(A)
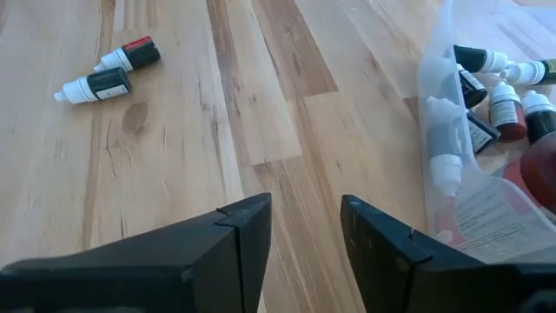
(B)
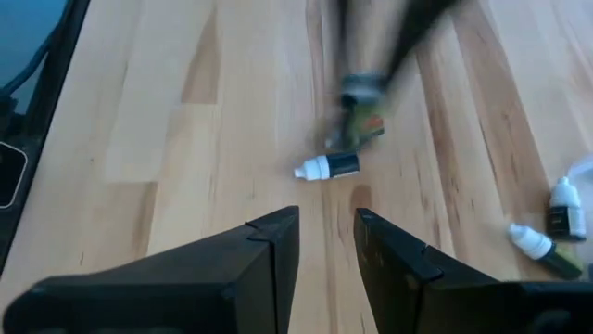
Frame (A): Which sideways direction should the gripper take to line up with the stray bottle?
Right.
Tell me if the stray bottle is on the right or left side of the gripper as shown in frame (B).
Right.
